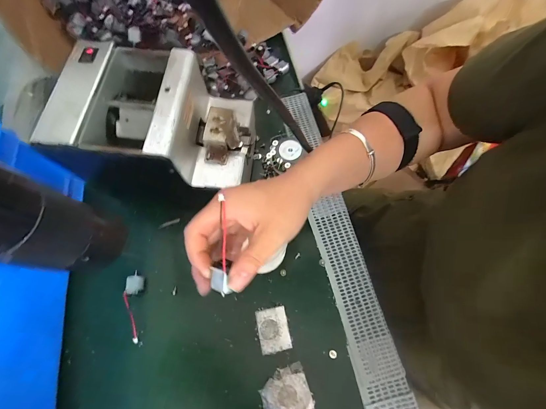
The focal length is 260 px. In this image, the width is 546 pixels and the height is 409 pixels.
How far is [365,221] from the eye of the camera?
1.515ft

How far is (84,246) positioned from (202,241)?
79 millimetres

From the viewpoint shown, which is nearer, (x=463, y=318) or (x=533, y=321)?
(x=533, y=321)

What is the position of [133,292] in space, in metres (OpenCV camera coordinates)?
(-0.165, 0.105, 0.307)

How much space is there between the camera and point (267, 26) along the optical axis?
617 millimetres

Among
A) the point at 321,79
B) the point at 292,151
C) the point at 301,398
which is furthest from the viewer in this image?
the point at 321,79

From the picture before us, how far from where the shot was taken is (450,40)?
606 millimetres

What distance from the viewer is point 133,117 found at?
0.849 ft

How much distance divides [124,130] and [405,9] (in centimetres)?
85.3

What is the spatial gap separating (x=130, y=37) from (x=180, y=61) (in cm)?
20.6

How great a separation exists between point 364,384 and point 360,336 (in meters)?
0.047

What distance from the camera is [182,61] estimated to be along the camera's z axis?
9.89 inches

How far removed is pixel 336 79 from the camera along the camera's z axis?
0.880 meters

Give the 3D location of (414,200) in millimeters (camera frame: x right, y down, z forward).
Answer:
(222, -6, 406)

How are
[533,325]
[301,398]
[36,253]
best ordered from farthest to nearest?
1. [301,398]
2. [533,325]
3. [36,253]

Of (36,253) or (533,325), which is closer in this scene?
(36,253)

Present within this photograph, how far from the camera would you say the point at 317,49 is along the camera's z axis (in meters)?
0.945

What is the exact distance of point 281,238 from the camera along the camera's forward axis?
200 millimetres

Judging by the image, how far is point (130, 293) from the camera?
0.306 metres

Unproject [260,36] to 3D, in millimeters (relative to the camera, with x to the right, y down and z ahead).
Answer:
(-31, -436, 667)

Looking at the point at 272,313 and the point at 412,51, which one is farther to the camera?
the point at 412,51

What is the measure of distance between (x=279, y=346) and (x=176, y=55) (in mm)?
331

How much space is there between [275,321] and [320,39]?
0.922 m
